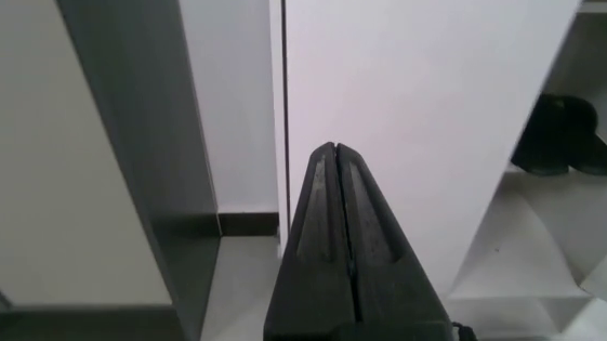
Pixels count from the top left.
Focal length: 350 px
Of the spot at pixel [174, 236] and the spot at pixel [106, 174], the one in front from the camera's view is the spot at pixel [106, 174].
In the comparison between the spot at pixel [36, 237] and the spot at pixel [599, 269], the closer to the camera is the spot at pixel [36, 237].
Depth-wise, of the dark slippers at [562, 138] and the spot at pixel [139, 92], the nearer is the spot at pixel [139, 92].
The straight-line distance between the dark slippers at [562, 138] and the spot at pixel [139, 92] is 53 cm.
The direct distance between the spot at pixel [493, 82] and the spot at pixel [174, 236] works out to 43 cm.
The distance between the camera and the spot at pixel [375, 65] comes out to 29 cm.
